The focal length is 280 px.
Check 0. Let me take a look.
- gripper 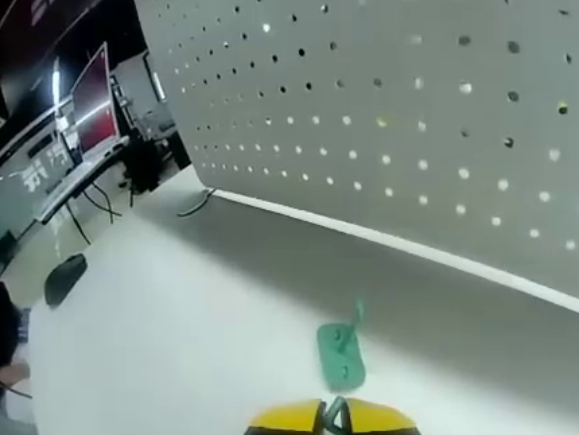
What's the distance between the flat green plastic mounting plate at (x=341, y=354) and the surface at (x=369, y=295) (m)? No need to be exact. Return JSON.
{"estimate_m": 0.05}

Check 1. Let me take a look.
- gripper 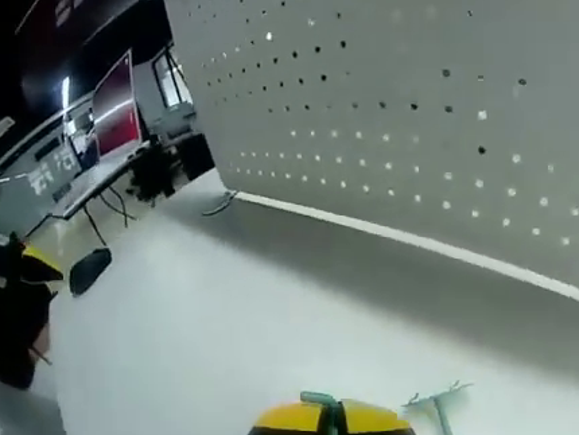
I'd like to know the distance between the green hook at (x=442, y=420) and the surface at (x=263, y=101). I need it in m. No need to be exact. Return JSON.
{"estimate_m": 0.32}

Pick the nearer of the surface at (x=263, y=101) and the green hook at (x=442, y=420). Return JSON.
{"estimate": "green hook at (x=442, y=420)"}

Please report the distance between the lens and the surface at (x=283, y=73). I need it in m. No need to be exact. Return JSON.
{"estimate_m": 0.25}

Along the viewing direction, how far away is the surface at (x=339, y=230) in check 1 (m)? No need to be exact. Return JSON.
{"estimate_m": 0.30}

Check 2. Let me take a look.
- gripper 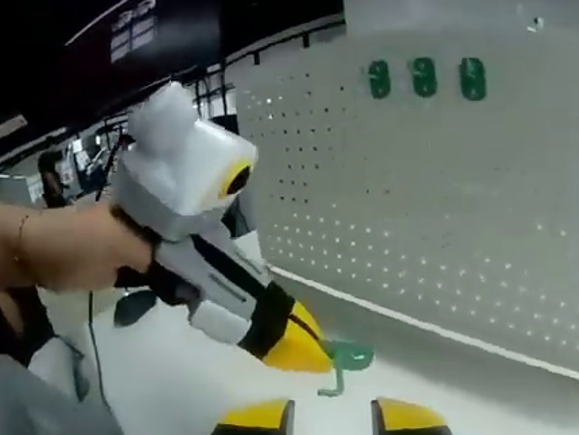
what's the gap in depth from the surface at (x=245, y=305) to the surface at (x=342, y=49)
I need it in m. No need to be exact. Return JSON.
{"estimate_m": 0.14}

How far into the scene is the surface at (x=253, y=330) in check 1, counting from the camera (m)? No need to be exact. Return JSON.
{"estimate_m": 0.22}

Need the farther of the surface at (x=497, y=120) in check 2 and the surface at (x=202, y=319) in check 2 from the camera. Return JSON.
{"estimate": "surface at (x=497, y=120) in check 2"}

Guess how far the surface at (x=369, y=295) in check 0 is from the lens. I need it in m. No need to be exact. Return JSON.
{"estimate_m": 0.18}

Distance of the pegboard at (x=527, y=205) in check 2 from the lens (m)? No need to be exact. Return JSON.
{"estimate_m": 0.21}

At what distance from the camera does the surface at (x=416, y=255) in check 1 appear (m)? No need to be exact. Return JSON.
{"estimate_m": 0.23}

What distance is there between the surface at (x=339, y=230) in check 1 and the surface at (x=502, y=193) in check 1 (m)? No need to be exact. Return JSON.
{"estimate_m": 0.17}

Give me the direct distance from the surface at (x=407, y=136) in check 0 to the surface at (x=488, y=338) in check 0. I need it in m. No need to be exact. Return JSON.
{"estimate_m": 0.13}

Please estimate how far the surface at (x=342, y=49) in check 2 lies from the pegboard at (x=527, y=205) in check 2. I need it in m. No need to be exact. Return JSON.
{"estimate_m": 0.27}

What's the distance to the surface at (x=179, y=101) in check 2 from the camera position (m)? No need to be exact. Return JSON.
{"estimate_m": 0.13}

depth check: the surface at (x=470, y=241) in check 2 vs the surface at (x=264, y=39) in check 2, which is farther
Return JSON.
{"estimate": "surface at (x=264, y=39) in check 2"}

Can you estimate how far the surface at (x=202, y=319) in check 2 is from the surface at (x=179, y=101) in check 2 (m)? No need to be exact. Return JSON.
{"estimate_m": 0.12}

